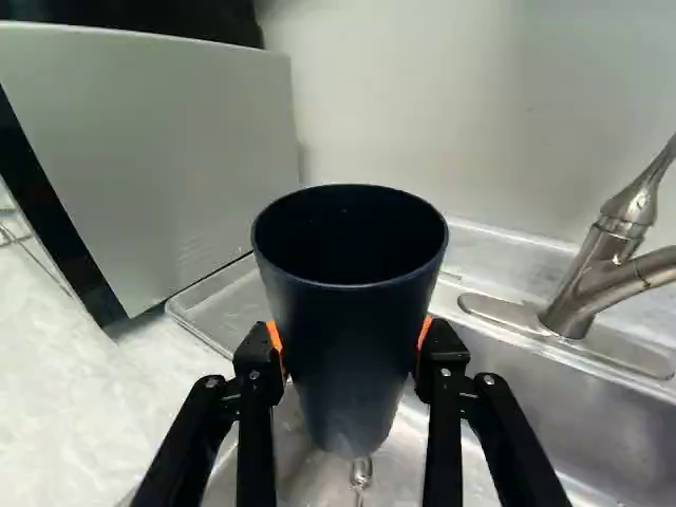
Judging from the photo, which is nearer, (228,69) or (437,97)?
(228,69)

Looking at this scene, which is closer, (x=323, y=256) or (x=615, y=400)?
(x=323, y=256)

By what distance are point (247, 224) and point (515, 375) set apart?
0.470m

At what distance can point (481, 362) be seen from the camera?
370 mm

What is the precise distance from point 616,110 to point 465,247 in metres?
0.250

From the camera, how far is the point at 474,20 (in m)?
0.324

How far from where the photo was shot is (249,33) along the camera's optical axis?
0.361 m

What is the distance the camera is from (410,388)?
45.2 cm

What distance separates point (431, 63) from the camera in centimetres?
36.9

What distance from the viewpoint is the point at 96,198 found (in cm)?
25.1

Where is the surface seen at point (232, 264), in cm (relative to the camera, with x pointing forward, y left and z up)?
(42.8, 19.5, -0.1)

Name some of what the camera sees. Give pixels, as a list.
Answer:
- clear tray (227,302)
- dark blue cup (355,327)

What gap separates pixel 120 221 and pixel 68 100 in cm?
11.6

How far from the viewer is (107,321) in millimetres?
294

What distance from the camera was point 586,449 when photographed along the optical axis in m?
0.333

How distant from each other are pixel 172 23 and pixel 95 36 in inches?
4.17

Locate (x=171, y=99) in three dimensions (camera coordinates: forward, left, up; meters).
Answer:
(0.280, 0.198, 0.185)

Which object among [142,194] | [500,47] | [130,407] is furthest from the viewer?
[500,47]
